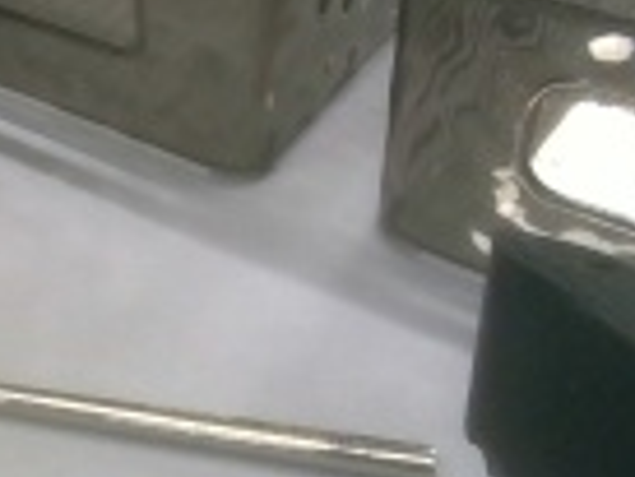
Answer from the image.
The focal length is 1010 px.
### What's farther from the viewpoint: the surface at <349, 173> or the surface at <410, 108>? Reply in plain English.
I think the surface at <349, 173>.

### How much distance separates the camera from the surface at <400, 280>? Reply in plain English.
Maybe 25.9 cm.

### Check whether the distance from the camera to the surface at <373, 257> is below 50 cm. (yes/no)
Yes

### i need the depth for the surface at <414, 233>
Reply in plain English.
It's roughly 26.3 cm from the lens.

